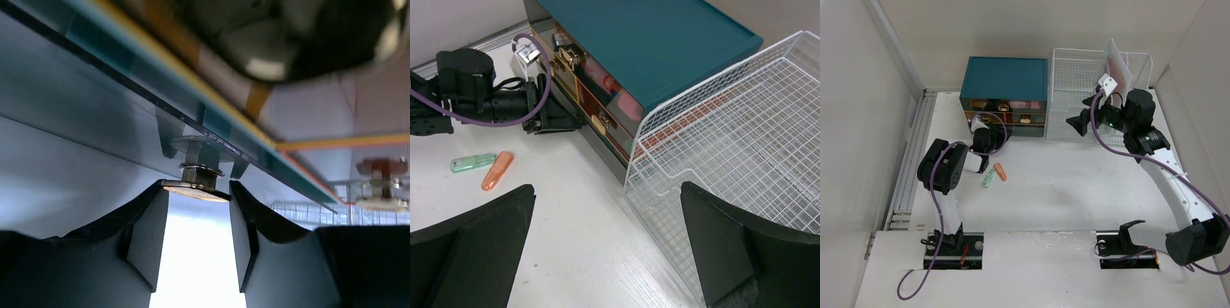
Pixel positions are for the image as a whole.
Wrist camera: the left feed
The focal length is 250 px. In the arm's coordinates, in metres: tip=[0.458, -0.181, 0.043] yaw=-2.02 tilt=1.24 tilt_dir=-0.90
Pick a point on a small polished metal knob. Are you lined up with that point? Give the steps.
Small polished metal knob: at (194, 172)
Where the gripper would land if lowered straight down: (196, 184)
Error right in the image ≈ -0.024 m
Error up in the image ≈ 0.005 m
Image right, in the arm's axes = (cos(yaw), sin(yaw)) = (cos(-2.02), sin(-2.02)) = (-0.434, -0.901)
Image up, in the arm's axes = (-sin(yaw), cos(yaw)) = (0.901, -0.434)
Move = error right × image right + error up × image up = -0.024 × (-0.434, -0.901) + 0.005 × (0.901, -0.434) = (0.015, 0.019) m
New position = tip + move = (0.458, -0.181) + (0.015, 0.019) = (0.473, -0.162) m
Length of the move = √(0.015² + 0.019²) = 0.024 m
Lined up (within 0.02 m)? 0.024 ≥ 0.02, so no
